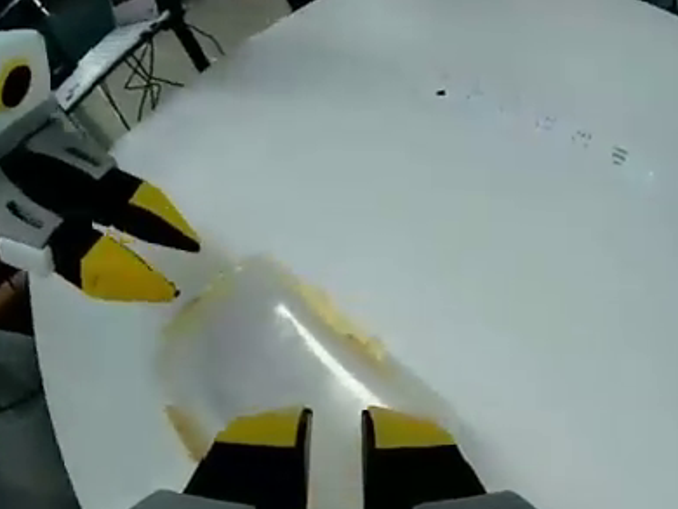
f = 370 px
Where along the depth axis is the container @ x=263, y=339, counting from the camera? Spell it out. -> Twenty-eight centimetres.
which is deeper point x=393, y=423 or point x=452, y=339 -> Point x=452, y=339.
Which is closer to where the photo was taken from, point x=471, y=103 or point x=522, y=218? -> Point x=522, y=218.
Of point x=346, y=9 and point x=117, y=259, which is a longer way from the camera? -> Point x=346, y=9.
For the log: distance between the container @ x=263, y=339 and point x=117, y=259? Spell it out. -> Fifteen centimetres.
